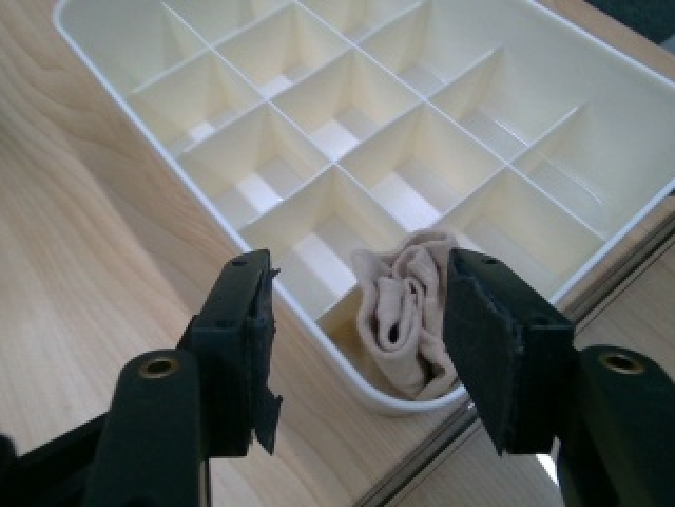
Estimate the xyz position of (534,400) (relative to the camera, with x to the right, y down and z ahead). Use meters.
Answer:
(0.031, 0.023, 0.073)

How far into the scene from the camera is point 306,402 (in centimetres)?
22.8

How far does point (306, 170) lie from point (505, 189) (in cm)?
11.0

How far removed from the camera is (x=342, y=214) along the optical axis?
264mm

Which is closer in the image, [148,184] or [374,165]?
[374,165]

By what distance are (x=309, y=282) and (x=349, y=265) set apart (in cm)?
2.4

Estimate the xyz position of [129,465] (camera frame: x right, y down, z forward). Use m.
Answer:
(-0.023, 0.024, 0.050)

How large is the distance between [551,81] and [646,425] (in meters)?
0.244

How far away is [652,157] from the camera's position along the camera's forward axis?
0.772 ft

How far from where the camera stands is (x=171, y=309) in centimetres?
25.0

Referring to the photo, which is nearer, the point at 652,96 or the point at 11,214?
the point at 652,96

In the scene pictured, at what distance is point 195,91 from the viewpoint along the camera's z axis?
286 mm

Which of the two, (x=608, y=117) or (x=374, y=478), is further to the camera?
(x=608, y=117)

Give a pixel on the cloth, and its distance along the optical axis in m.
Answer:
(401, 311), 0.196 m

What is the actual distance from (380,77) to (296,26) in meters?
0.081

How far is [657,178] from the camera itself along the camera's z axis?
23.4 centimetres

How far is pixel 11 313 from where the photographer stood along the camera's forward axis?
0.250 metres

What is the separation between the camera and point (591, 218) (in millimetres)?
269
